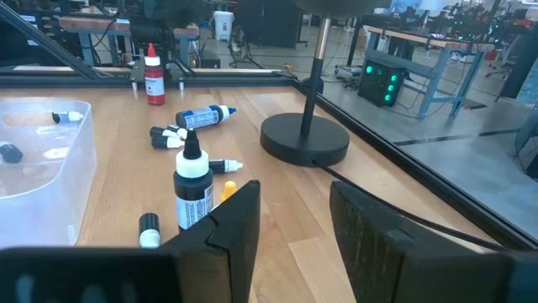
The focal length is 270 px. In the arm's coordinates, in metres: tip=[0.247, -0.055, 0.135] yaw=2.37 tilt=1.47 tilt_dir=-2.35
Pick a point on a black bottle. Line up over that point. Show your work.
Black bottle: at (192, 189)
Spot straight below the gripper: below the image
Offset right in the image ≈ -0.067 m
Offset up in the image ≈ 0.103 m
Image right, in the arm's axes = (cos(yaw), sin(yaw)) = (cos(2.37), sin(2.37)) = (-0.717, 0.697)
Image up, in the arm's axes = (-sin(yaw), cos(yaw)) = (-0.697, -0.717)
Move = offset right × image right + offset up × image up = -0.067 × (-0.717, 0.697) + 0.103 × (-0.697, -0.717) = (-0.024, -0.121) m
Goal = tip + move = (0.247, -0.055) + (-0.024, -0.121) = (0.223, -0.176) m
Distance to move = √((-0.024)² + (-0.121)²) = 0.123 m
Lined up before the move (within 0.02 m)? 0.123 ≥ 0.02, so no
